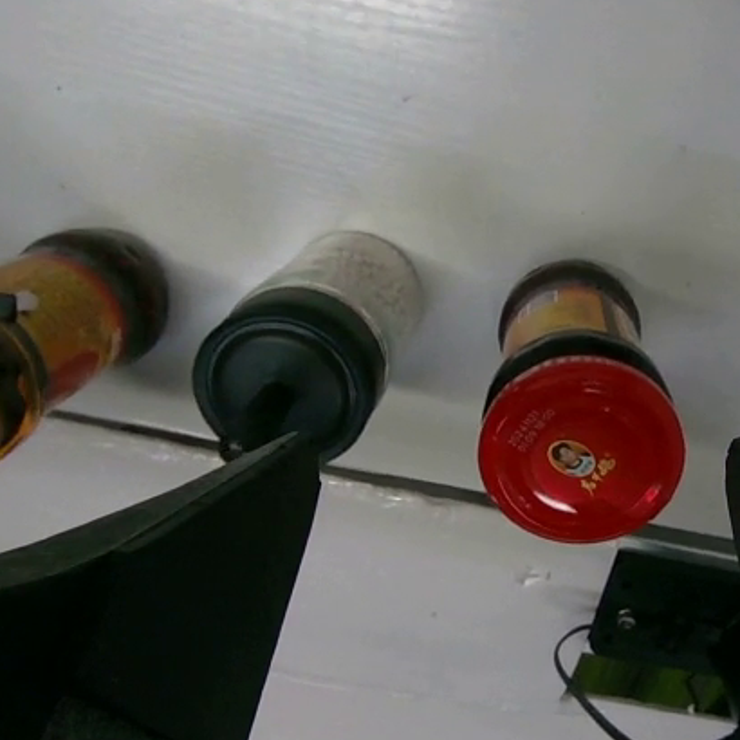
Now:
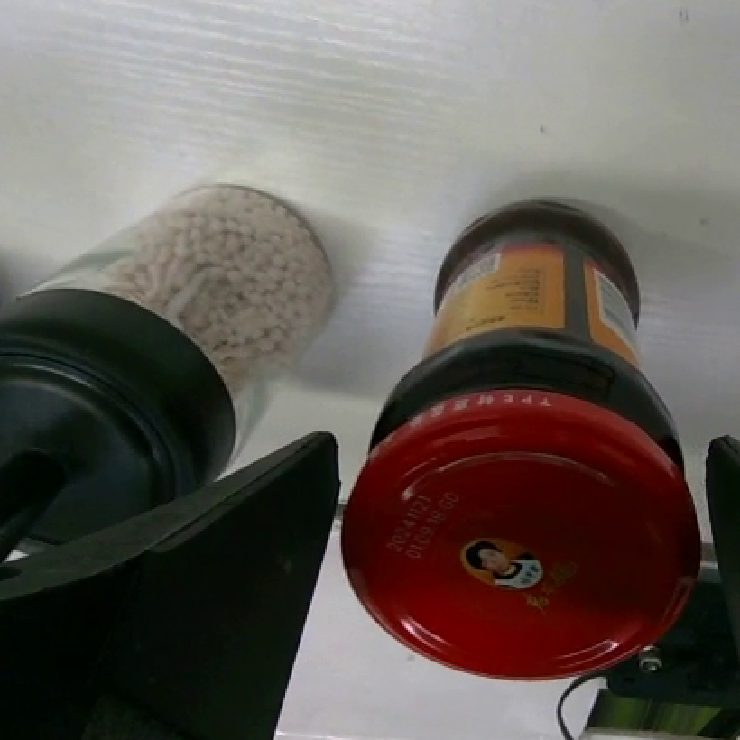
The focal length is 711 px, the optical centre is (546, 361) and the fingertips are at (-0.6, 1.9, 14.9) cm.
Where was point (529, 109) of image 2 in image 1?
[575, 199]
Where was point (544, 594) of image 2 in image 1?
[593, 481]
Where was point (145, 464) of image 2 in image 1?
[340, 399]
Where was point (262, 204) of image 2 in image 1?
[384, 247]
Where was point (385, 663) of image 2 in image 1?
[408, 618]
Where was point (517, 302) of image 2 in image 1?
[575, 316]
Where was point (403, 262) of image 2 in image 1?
[476, 296]
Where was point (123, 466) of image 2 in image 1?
[329, 398]
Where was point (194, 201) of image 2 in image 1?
[340, 240]
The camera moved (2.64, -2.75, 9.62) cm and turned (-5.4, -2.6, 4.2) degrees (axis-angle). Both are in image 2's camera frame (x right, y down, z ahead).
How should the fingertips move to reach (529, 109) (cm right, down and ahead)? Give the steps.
In image 1: (575, 199)
Lens distortion: small
Without the rotation = (575, 199) rotated by (5.4, 2.6, -4.2) degrees = (594, 123)
Disparity in x = 594 - 529 = 65 px
Pixels from centre = 594 - 546 = 48 px
Depth = (focal length * move right - pixels from centre * move ahead) / disparity = (711 * 2.64 - 48 * 9.62) / 65 = (1877.04 - 461.76) / 65 = 1415.28 / 65 = 21.8 cm
Right of the camera = (x - centre x) * depth / focal length = (529 - 546) * 21.8 / 711 = -0.5 cm
Down from the camera = (y - centre y) * depth / focal length = (109 - 361) * 21.8 / 711 = -7.7 cm
From the fingertips = (right, down, depth) - fingertips = (-0.5, -7.7, 21.8) - (-0.6, 1.9, 14.9) = (0.1, -9.6, 6.9) cm
Between the fingers? no
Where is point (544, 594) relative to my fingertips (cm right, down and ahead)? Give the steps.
In image 1: (593, 481)
Lens distortion: small
Without the rotation = (593, 481) rotated by (5.4, 2.6, -4.2) degrees = (631, 408)
Disparity in y = 408 - 594 = -186 px
Pixels from centre = 408 - 361 = 47 px
Depth = (focal length * move down - pixels from centre * move ahead) / disparity = (711 * (-2.75) - 47 * 9.62) / (-186) = (-1955.25 - 452.14) / (-186) = -2407.39 / (-186) = 12.9 cm
Right of the camera = (x - centre x) * depth / focal length = (544 - 546) * 12.9 / 711 = 0.0 cm
Down from the camera = (y - centre y) * depth / focal length = (594 - 361) * 12.9 / 711 = 4.2 cm
From the fingertips = (right, down, depth) - fingertips = (0.0, 4.2, 12.9) - (-0.6, 1.9, 14.9) = (0.6, 2.3, -2.0) cm
Between the fingers? maybe
